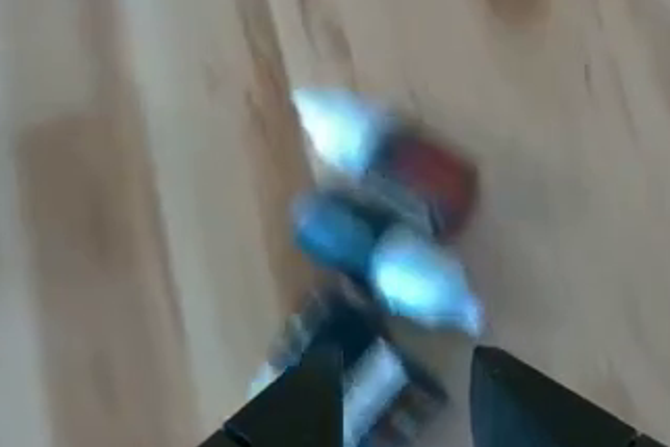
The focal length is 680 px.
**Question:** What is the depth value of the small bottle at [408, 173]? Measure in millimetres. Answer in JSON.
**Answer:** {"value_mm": 160}

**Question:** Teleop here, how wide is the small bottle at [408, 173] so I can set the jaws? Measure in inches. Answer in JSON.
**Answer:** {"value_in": 0.8}

